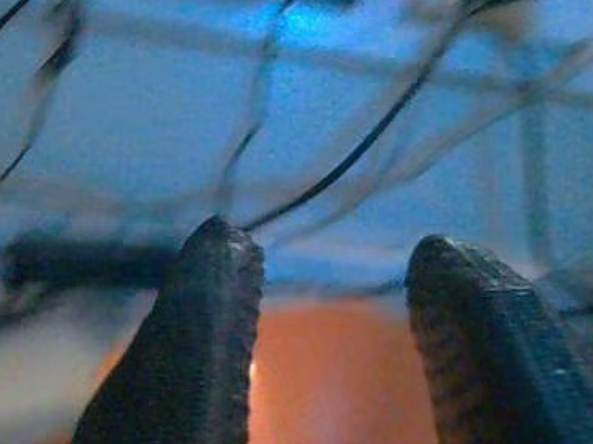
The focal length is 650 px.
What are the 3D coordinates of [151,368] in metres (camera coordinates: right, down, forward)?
(-0.015, 0.015, 0.067)

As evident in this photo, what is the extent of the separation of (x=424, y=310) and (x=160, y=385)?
4.2cm

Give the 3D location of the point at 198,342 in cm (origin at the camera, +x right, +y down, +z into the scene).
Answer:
(-1.1, 1.3, 6.9)

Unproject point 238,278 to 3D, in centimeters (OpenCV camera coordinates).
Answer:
(-0.8, 0.7, 8.3)

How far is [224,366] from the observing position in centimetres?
6.7

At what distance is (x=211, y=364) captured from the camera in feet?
0.218

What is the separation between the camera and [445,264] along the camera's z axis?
0.089 m

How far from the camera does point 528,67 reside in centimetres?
52.8

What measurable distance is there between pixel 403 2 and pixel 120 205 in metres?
0.300

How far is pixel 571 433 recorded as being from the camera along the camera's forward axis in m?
0.061

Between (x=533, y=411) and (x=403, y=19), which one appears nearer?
(x=533, y=411)

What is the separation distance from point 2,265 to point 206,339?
0.461 m

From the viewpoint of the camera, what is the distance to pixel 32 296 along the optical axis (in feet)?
1.522

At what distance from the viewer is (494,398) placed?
0.068m

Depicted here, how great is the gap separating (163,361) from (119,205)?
0.486 m

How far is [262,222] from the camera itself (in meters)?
0.553

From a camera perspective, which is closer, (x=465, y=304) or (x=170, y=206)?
(x=465, y=304)

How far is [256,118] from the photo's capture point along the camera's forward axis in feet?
1.729

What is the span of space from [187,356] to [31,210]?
0.501 m

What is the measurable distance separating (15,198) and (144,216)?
105mm
